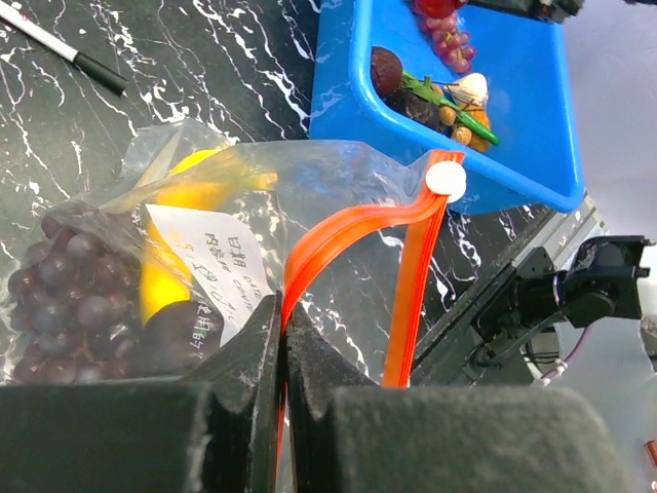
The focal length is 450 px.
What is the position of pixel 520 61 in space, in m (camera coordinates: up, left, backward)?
(0.237, -0.245, -0.590)

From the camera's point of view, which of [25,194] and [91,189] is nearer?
[25,194]

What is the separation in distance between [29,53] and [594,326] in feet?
2.546

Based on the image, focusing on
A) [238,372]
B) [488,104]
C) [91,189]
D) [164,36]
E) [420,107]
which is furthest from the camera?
[488,104]

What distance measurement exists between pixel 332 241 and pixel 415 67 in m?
0.533

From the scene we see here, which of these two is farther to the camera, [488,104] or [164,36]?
[488,104]

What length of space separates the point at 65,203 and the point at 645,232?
2.670 ft

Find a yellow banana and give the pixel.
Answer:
[160,278]

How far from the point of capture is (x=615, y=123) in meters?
0.691

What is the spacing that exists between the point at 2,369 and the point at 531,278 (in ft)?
1.820

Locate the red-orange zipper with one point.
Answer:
(355, 220)

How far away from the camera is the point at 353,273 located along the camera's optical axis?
45.6cm

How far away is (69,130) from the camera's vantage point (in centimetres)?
32.9

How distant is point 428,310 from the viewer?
50.3 cm

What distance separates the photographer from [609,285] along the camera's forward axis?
18.55 inches

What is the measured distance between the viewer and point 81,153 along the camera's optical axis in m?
0.330

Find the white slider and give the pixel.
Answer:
(448,180)

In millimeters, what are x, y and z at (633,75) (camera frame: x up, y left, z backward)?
(235, -418, -647)

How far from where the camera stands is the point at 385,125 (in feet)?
1.168

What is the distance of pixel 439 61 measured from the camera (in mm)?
630
